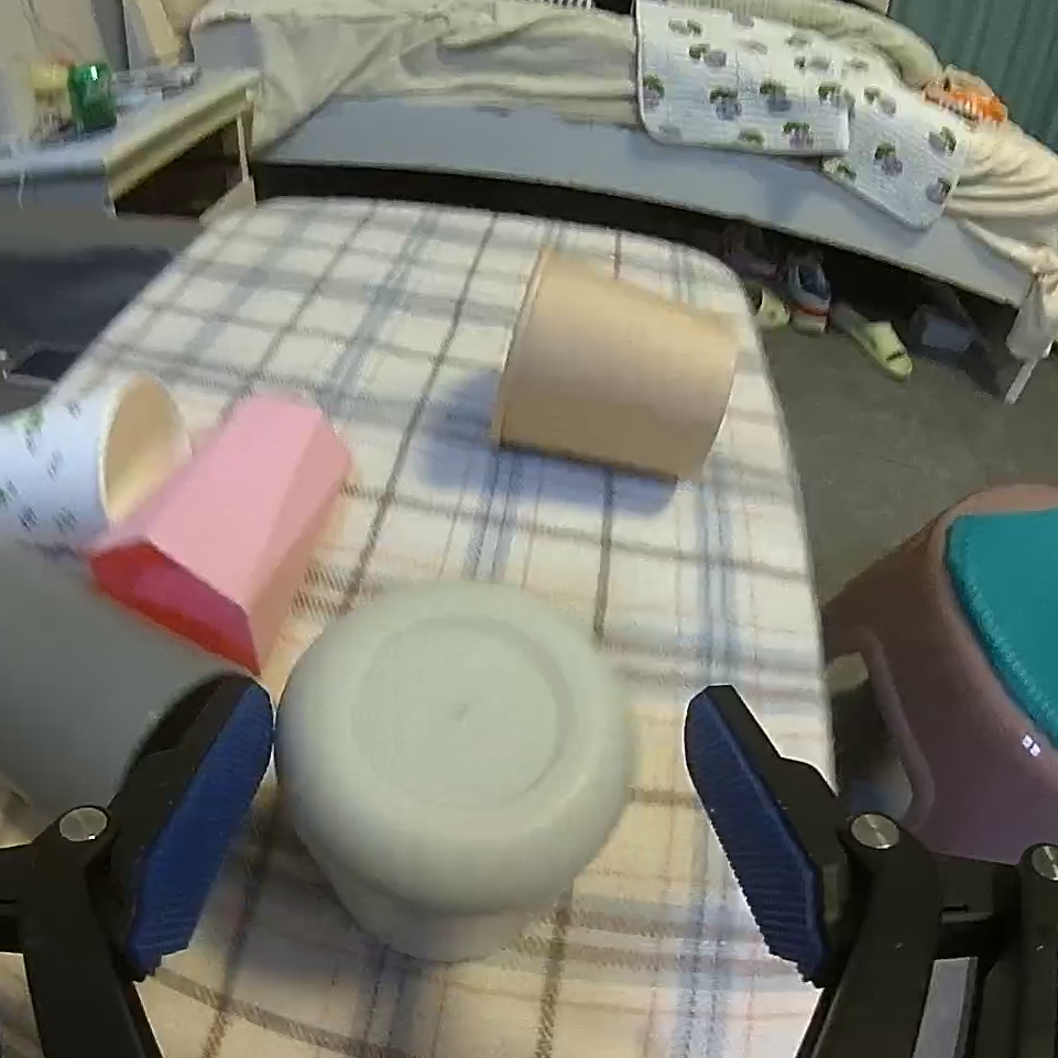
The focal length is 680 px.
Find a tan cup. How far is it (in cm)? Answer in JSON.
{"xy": [612, 373], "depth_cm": 25.0}
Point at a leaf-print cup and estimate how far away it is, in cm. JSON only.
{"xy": [62, 468], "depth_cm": 20.5}
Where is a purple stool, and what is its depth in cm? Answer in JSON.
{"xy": [991, 786], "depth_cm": 28.2}
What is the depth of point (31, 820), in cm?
17.4
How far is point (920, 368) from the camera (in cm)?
132.1
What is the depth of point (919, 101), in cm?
94.3
